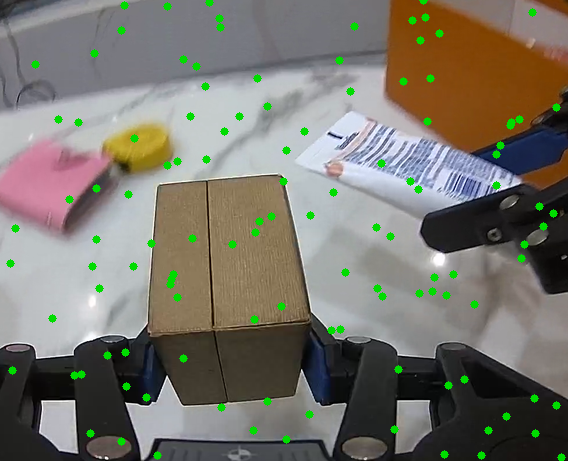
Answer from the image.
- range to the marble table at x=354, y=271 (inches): 10.7
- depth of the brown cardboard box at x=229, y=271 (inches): 4.6
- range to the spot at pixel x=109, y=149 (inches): 13.4
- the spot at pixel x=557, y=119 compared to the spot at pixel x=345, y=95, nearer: spot at pixel x=557, y=119
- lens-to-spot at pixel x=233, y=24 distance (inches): 50.1
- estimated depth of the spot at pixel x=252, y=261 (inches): 4.7
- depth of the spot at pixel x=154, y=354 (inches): 4.4
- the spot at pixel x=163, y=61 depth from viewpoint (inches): 50.9
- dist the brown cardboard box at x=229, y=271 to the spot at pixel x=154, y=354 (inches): 1.2
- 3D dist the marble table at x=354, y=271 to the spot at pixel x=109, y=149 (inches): 8.7
